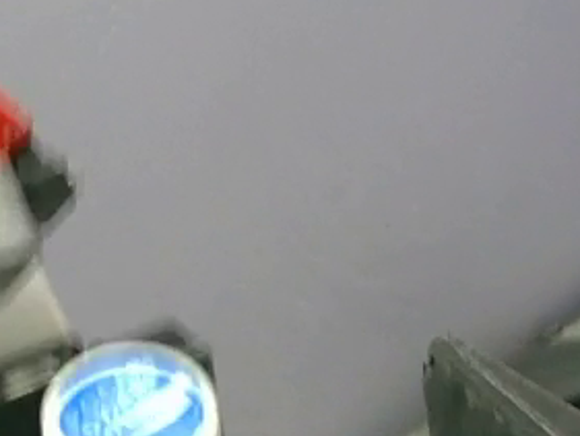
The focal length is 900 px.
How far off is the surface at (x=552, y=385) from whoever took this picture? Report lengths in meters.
Approximately 0.786 m
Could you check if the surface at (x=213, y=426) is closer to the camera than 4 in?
No
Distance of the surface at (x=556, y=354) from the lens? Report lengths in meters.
Approximately 0.816 m
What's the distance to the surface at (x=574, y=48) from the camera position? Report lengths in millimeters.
Approximately 883 mm
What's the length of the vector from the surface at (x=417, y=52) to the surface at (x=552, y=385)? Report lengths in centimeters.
Approximately 30.7 cm
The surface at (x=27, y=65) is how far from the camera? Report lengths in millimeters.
Approximately 608 mm
